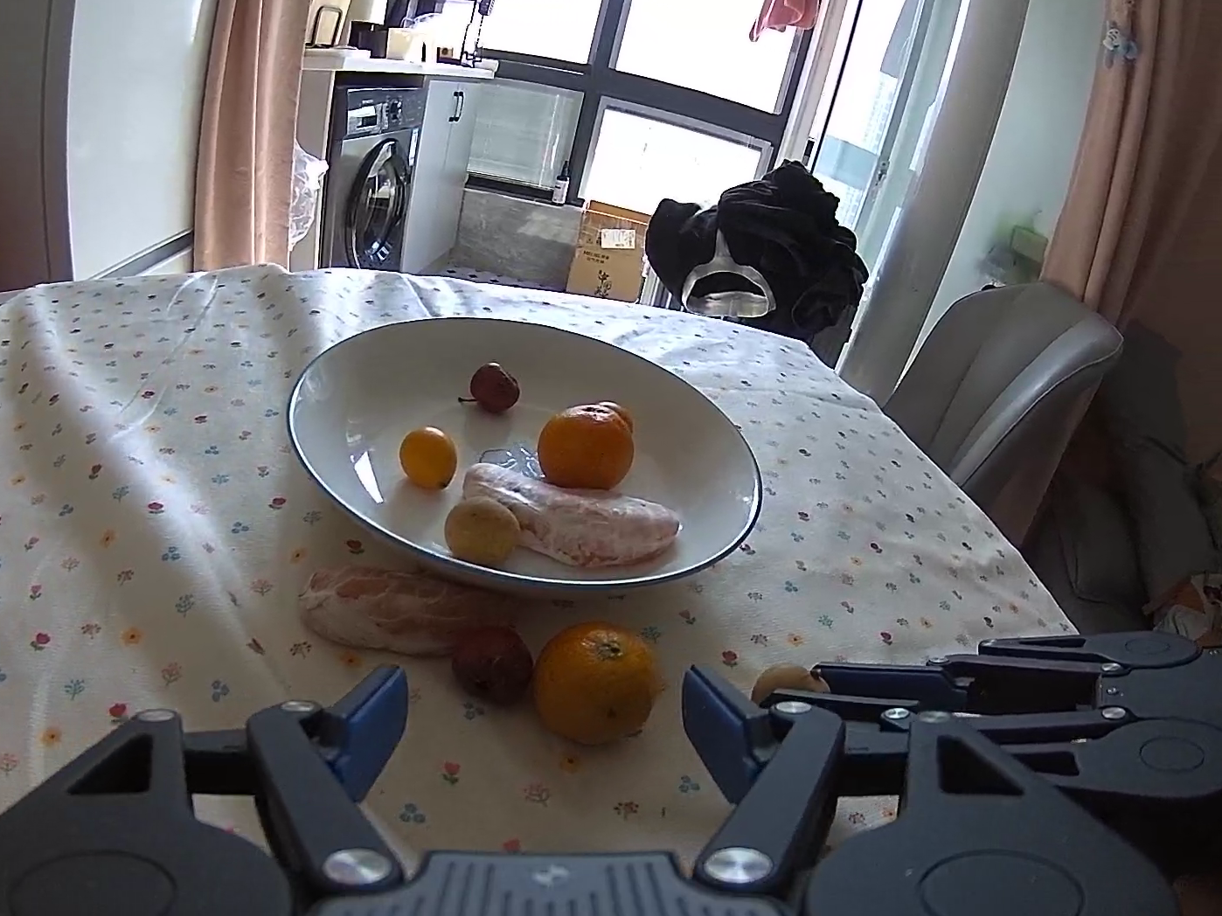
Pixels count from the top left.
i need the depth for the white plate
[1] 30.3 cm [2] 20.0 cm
1
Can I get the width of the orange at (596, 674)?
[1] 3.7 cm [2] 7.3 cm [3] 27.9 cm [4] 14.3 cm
1
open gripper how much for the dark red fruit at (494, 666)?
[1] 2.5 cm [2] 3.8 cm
1
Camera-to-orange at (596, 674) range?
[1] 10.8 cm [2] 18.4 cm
2
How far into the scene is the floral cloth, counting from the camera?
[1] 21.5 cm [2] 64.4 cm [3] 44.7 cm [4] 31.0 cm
1
